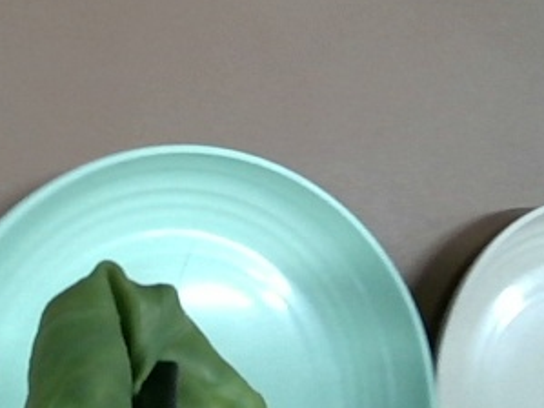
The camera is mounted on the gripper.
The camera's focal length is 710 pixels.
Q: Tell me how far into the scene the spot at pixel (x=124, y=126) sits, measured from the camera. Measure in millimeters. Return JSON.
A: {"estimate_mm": 290}
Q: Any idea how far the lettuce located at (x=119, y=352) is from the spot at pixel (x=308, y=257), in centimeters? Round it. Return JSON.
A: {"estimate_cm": 17}
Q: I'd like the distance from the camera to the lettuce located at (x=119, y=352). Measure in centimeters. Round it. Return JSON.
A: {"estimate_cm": 14}
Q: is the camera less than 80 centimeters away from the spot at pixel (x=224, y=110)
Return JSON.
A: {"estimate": true}
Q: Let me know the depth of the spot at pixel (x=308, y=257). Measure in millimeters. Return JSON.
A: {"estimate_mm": 299}
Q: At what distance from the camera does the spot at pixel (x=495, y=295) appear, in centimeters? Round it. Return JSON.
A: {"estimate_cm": 34}
